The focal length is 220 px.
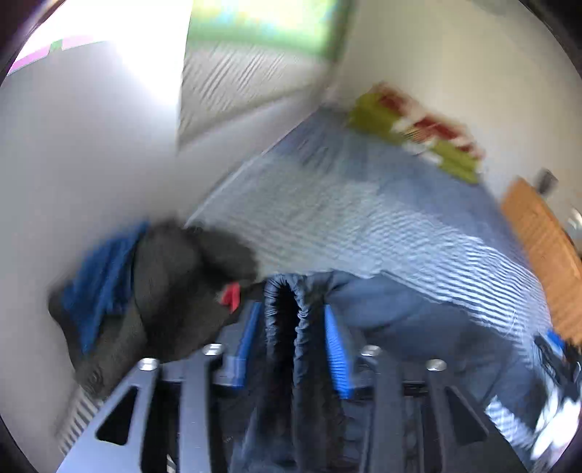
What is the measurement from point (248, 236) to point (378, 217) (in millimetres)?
378

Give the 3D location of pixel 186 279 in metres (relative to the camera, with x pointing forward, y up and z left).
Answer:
(0.316, -0.049, 0.160)

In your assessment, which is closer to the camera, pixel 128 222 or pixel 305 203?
pixel 128 222

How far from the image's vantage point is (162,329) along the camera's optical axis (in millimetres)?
276

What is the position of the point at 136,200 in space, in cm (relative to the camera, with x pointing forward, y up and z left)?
(30.9, 7.9, 26.2)

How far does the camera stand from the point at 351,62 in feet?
3.555

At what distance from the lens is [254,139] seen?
65.1 centimetres

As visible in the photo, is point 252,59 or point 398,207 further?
point 398,207

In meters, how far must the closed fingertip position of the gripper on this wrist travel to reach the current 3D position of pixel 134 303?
0.252

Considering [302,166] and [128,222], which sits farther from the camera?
[302,166]

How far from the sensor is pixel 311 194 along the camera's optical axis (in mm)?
635

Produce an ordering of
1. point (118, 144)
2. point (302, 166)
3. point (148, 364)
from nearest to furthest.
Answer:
point (148, 364), point (118, 144), point (302, 166)

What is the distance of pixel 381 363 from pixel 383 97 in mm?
1377

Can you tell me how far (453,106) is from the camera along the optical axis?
40.49 inches

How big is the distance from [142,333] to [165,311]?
52mm

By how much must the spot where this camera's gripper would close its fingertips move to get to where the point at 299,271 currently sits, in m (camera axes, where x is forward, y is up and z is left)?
(0.321, -0.015, -0.017)

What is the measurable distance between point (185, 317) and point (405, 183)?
91.2cm

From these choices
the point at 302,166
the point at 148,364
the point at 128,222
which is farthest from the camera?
the point at 302,166

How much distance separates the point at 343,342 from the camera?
0.262 feet

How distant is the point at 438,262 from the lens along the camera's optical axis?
1.767 feet

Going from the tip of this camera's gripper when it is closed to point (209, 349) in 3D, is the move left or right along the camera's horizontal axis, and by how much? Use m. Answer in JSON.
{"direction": "left", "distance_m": 0.030}

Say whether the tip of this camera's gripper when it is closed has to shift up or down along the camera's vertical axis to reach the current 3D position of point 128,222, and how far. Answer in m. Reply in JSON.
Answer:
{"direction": "up", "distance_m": 0.076}

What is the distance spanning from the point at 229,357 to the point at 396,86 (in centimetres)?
170.5

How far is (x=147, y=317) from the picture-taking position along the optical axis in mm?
254

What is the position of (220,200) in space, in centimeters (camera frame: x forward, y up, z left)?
(55.5, 12.2, 18.2)

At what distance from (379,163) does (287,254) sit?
70.5cm

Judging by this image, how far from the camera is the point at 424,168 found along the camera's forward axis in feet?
3.363
